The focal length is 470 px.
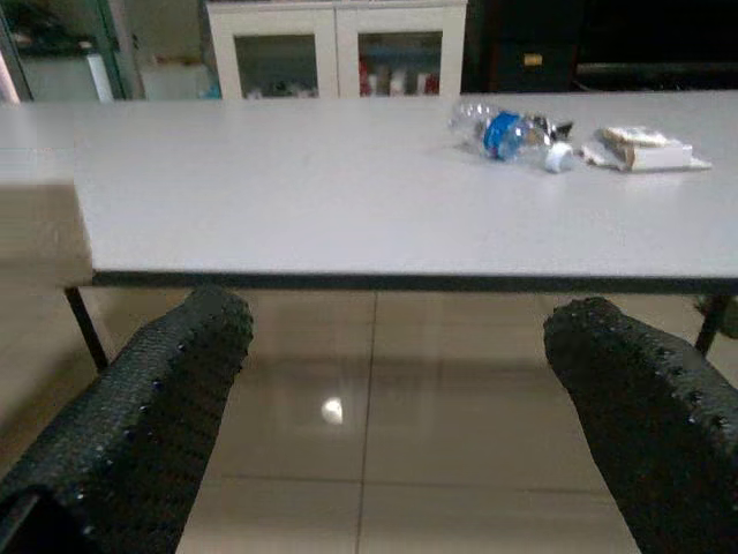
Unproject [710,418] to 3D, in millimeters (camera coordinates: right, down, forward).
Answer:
(45, 19, 61)

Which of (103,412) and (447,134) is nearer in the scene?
(103,412)

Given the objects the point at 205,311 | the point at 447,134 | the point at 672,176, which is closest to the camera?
the point at 205,311

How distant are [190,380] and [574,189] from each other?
0.420 m

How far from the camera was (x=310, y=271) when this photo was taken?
31.3 cm

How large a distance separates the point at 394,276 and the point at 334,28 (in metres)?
1.122

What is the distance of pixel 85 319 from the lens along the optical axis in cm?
111.0

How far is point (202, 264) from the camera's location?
32.4 cm

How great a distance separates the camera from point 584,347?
0.290 feet

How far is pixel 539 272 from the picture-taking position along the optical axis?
0.997 ft

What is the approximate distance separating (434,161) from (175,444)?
47.5 centimetres

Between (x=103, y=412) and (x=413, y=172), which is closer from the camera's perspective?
(x=103, y=412)

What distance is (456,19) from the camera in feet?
3.923

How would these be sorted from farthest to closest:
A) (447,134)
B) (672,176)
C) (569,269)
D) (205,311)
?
(447,134), (672,176), (569,269), (205,311)

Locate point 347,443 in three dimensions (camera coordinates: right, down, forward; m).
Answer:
(-0.039, 0.363, 0.996)

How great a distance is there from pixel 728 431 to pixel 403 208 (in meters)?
0.355

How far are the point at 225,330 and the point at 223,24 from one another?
4.469 feet

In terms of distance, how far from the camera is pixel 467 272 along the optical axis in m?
0.304

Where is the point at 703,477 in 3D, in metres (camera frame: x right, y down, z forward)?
(0.044, 0.026, 0.060)

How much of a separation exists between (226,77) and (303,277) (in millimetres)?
1167

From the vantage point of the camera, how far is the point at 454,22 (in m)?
1.200

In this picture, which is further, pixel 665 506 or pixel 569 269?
pixel 569 269

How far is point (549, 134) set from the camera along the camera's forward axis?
0.550 m
